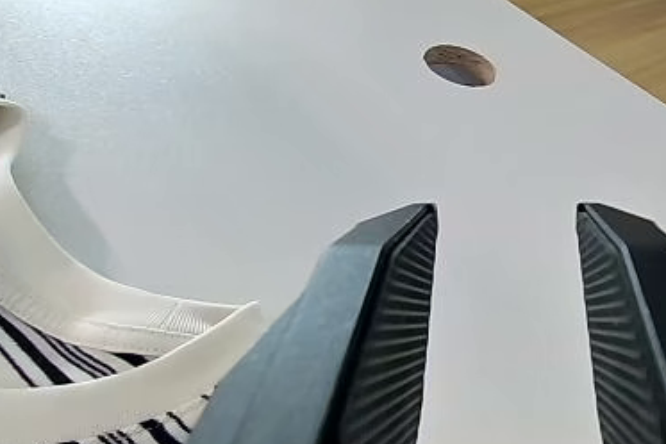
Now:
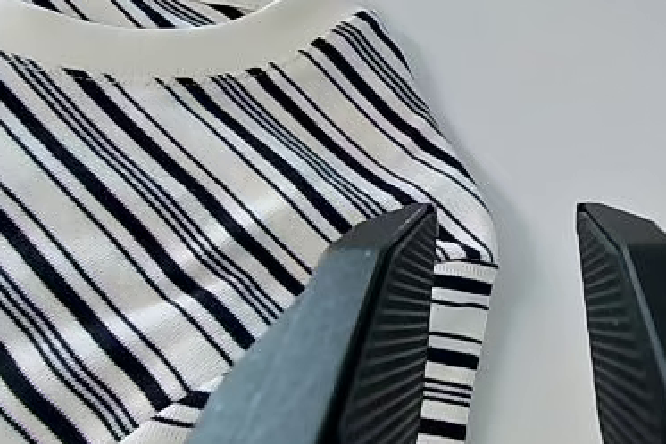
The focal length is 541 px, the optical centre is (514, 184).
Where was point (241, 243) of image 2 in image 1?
hidden
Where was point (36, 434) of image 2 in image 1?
out of view
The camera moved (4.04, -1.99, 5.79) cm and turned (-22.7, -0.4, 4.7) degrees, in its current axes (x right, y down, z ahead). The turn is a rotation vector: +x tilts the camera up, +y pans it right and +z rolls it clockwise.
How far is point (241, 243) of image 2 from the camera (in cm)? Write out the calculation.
In image 1: hidden, so can't triangulate
Depth by eye ≈ 14.2 cm
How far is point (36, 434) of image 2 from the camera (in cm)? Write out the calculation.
In image 1: out of view, so can't triangulate
Depth by eye ≈ 11.1 cm
